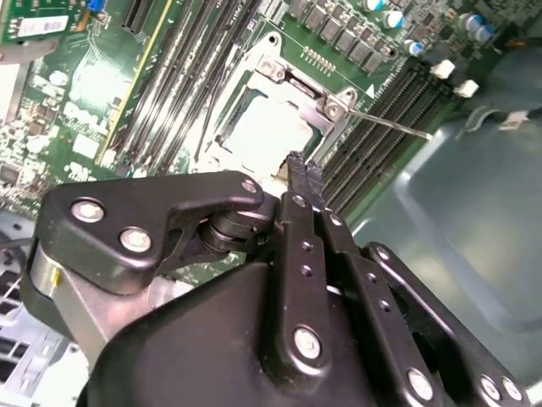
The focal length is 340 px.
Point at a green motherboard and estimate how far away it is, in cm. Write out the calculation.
Location: (149, 88)
Edge pixels: (19, 108), (456, 108)
Span in pixels = 456 - 19 = 437 px
Actual span ~ 26.7 cm
Distance from the camera = focal length * actual span / span in pixels = 340 * 26.7 / 437 = 20.8 cm
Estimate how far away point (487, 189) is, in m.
0.170
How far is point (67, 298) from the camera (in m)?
0.069
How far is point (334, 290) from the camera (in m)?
0.094
